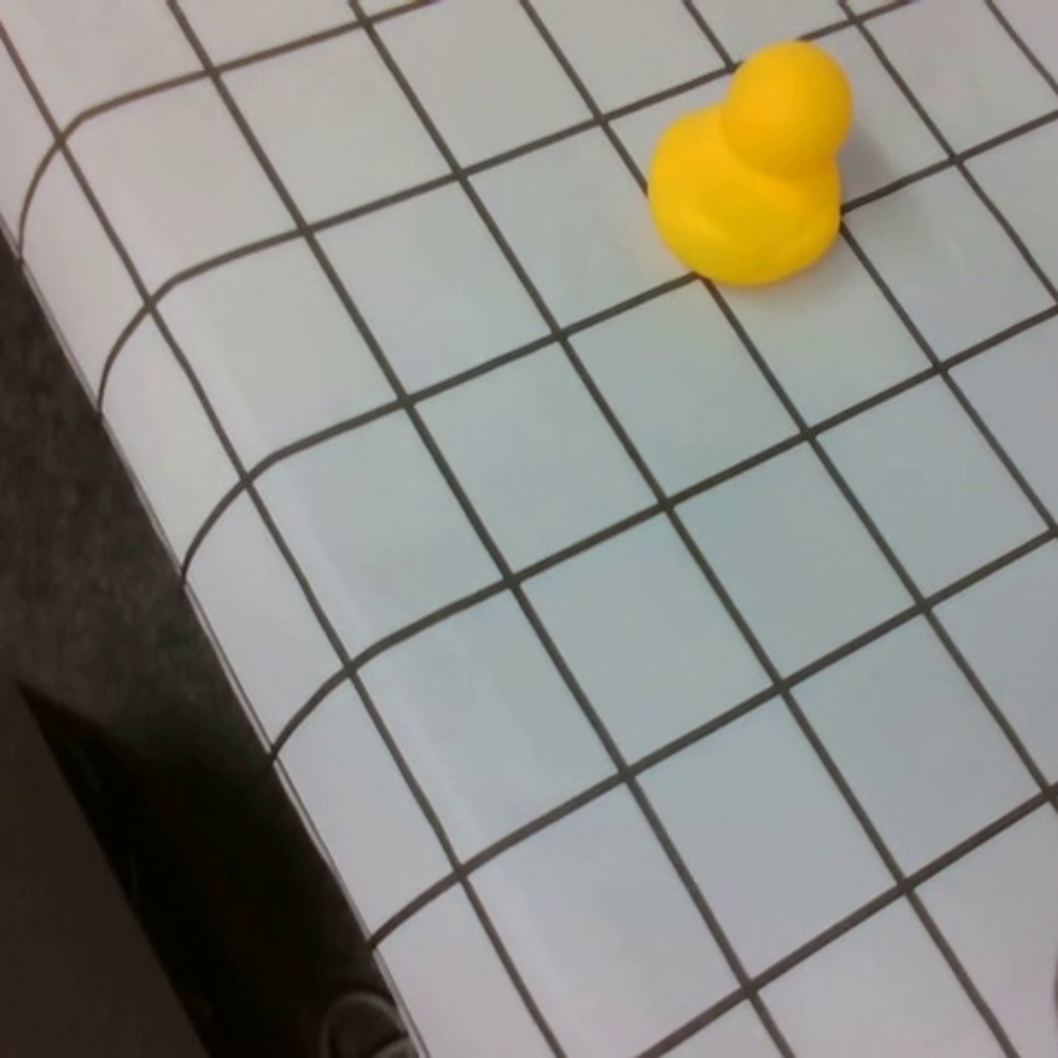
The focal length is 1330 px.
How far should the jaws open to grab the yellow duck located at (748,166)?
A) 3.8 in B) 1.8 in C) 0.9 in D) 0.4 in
B) 1.8 in
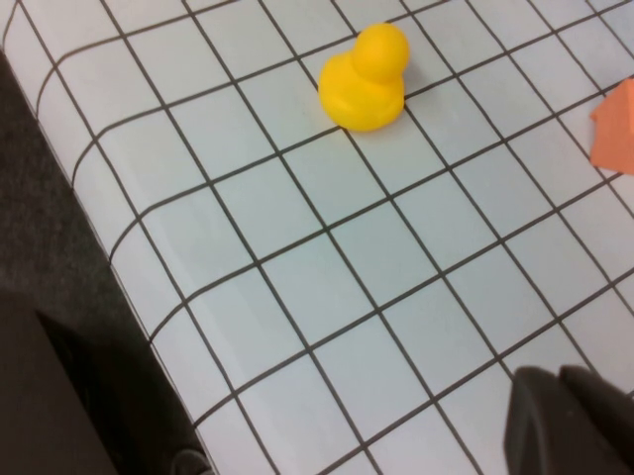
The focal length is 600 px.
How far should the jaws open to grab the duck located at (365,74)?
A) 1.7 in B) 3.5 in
A) 1.7 in
